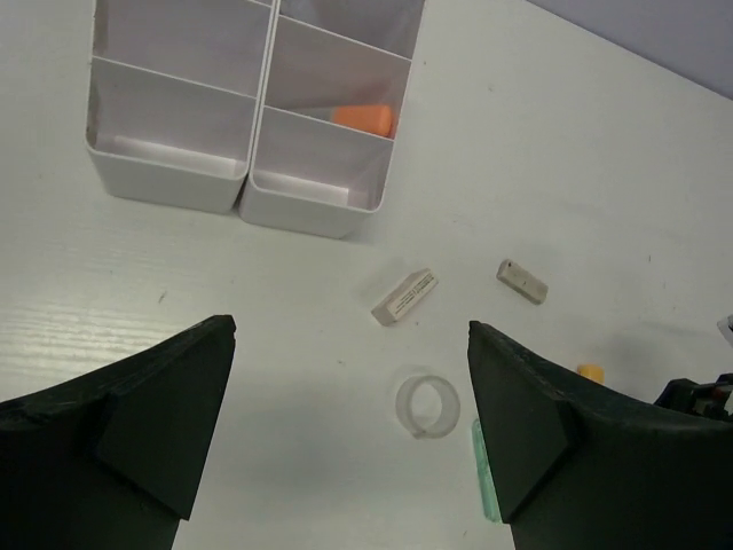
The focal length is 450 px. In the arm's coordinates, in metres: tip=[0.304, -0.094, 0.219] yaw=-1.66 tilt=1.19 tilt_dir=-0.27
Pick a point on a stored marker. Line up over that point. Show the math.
Stored marker: at (361, 117)
Where the gripper would land: (245, 369)
Offset right in the picture ≈ 0.052 m
Offset up in the picture ≈ 0.170 m
Picture right, in the arm's axes = (cos(yaw), sin(yaw)) = (cos(-1.66), sin(-1.66)) = (-0.089, -0.996)
Picture up, in the arm's axes = (-sin(yaw), cos(yaw)) = (0.996, -0.089)
Move = offset right × picture right + offset up × picture up = 0.052 × (-0.089, -0.996) + 0.170 × (0.996, -0.089) = (0.165, -0.067) m
Target = tip + move = (0.304, -0.094) + (0.165, -0.067) = (0.469, -0.161) m
Length of the move = √(0.165² + (-0.067)²) = 0.178 m
Already lined up (within 0.02 m)? 0.178 ≥ 0.02, so no
